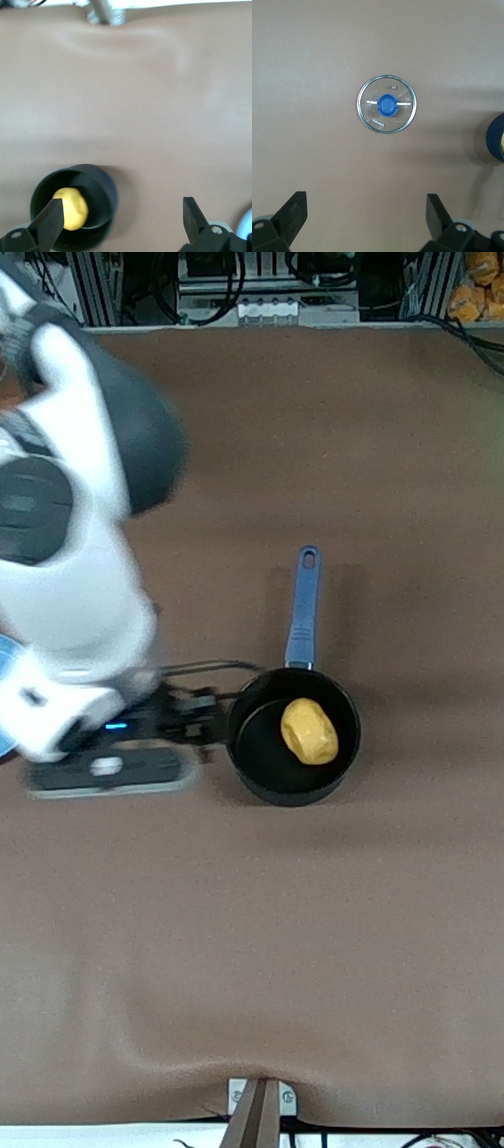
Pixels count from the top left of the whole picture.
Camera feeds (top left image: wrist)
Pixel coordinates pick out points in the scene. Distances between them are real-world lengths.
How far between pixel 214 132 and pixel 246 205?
176mm

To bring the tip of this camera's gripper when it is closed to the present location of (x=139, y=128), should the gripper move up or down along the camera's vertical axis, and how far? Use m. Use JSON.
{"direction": "up", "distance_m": 0.054}

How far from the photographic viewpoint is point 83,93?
1.627ft

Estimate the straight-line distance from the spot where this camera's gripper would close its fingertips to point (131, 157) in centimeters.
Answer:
31.2

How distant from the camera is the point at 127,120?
0.479 metres

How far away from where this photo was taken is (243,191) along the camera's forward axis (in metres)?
0.436

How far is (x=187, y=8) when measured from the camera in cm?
46.1

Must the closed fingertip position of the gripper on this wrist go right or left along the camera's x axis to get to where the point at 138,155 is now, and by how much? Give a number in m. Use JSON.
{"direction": "right", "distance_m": 0.032}

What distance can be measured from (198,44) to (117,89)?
0.697ft

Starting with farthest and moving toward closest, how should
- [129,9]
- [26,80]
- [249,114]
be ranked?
[26,80] > [129,9] > [249,114]

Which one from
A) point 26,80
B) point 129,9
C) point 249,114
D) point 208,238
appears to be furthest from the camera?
point 26,80

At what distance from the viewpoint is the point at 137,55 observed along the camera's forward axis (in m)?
0.478

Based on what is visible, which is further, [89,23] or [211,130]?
[89,23]

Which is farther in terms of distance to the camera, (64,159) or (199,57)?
(64,159)

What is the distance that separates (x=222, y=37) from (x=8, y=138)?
569mm

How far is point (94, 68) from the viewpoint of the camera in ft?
1.617

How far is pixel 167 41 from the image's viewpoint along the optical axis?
1.533 ft

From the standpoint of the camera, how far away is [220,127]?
1.466 ft

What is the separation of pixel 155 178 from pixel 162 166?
0.031 meters

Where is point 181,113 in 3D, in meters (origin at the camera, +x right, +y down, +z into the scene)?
(0.127, -0.029, 0.460)

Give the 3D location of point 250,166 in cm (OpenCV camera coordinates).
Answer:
(27.7, 9.0, 43.5)

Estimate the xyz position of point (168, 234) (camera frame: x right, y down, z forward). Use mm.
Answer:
(98, 249, 458)

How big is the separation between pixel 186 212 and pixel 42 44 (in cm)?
52.1

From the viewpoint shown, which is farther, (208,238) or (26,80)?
(26,80)

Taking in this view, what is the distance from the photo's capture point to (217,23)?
45.1 centimetres

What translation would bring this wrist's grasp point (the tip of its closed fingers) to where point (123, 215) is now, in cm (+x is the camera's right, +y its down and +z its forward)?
(-0.4, 14.9, 31.0)

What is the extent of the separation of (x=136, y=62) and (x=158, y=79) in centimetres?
6.8
